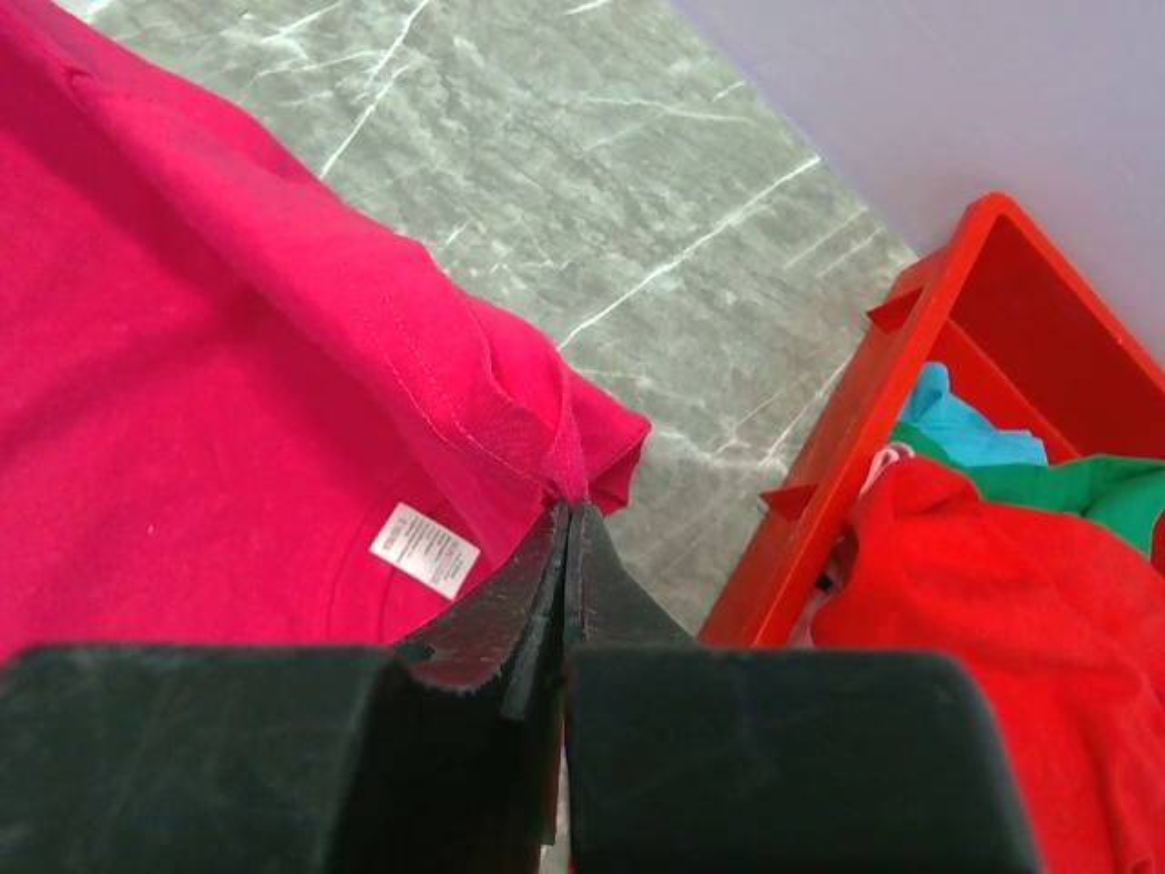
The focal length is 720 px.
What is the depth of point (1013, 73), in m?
0.369
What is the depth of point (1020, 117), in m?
0.384
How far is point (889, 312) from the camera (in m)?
0.421
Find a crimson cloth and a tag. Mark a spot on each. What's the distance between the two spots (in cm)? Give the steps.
Crimson cloth: at (1049, 609), depth ≈ 29.4 cm
Tag: at (414, 545), depth ≈ 30.8 cm
Gap across the image ≈ 26.7 cm
Depth gap = 30.8 − 29.4 = 1.4 cm
Total distance = √(gap across the image² + depth gap²) = √(26.7² + 1.4²) = 26.7 cm
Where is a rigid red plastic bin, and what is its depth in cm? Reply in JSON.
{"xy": [996, 308], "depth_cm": 44.9}
